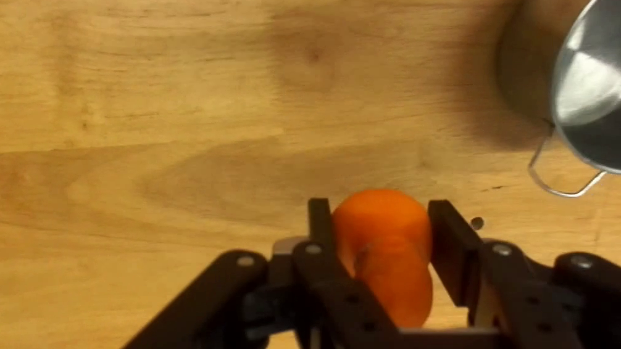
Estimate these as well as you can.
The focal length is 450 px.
what is distance of the cup to the camera
Use cm. Round it.
=> About 21 cm from the camera.
Estimate the true distance between the surface at column 319, row 238 and the orange rubber duck at column 394, row 229. Use cm. Round it.
=> I get 3 cm.
